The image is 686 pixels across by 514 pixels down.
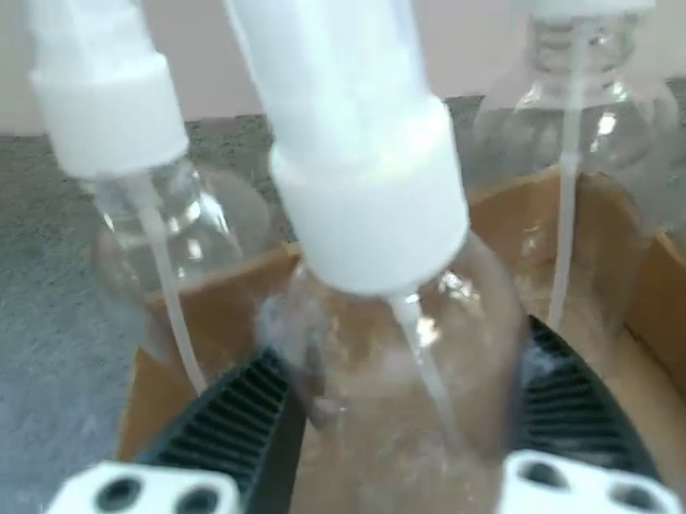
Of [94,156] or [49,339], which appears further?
[49,339]

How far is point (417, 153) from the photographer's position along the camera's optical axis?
0.069m

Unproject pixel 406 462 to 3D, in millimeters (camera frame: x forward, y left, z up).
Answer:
(100, -13, -41)

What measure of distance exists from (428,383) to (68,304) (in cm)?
18.6

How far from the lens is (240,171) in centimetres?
25.8

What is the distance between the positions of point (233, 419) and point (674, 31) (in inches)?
10.23

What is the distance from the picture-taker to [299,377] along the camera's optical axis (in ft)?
0.338

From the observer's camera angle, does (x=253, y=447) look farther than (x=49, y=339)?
No

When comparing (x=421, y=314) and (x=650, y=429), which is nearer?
(x=421, y=314)

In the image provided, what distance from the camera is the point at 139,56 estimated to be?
0.250 ft

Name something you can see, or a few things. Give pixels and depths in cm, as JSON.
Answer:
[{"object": "held bottle", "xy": [428, 443], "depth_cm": 9.7}]

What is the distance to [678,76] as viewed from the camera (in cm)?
23.1

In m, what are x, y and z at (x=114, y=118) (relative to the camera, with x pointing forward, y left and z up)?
(0.077, 0.036, 0.022)

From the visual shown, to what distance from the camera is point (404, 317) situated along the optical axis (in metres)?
0.088

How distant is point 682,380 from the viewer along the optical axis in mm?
134

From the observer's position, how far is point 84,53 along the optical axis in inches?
2.83

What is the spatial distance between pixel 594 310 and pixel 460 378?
0.085m

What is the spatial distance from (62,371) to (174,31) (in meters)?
0.192
